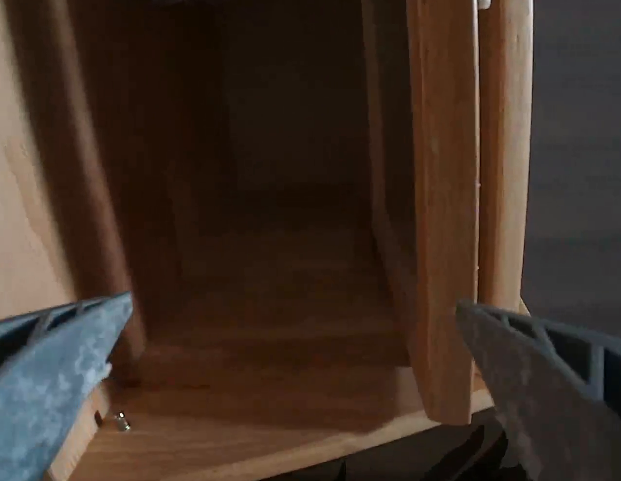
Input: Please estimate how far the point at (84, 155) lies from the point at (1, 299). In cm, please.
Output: 8.2 cm
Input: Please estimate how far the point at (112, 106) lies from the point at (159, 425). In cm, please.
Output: 16.2 cm
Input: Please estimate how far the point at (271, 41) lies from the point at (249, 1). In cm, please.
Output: 4.3 cm
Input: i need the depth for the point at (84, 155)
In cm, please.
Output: 21.5 cm
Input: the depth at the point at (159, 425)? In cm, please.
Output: 22.4 cm
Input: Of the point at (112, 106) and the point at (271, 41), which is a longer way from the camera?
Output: The point at (271, 41)
